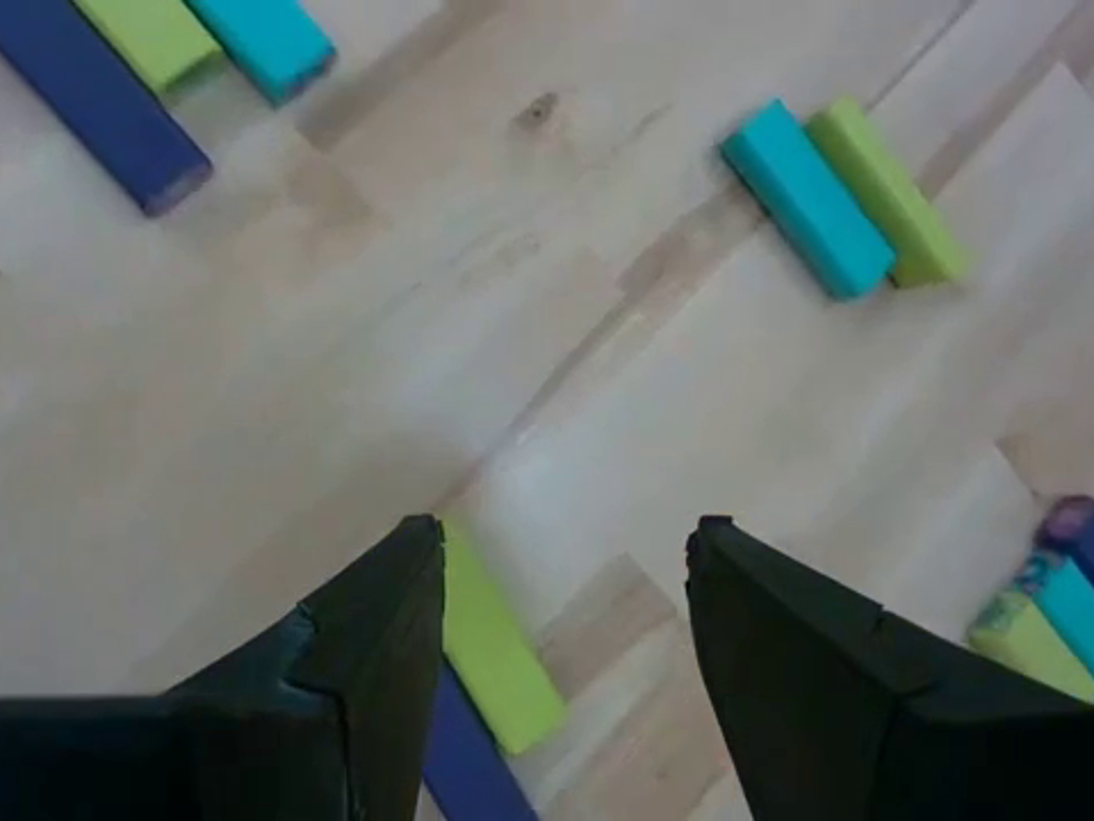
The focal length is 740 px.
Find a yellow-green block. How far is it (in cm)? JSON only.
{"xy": [933, 263], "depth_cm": 26.7}
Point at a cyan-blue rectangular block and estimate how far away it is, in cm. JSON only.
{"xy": [771, 151], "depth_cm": 26.0}
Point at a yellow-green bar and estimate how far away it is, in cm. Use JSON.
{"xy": [158, 33], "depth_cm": 21.5}
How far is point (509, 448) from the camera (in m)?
0.251
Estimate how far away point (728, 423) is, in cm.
27.0
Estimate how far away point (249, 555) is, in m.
0.231
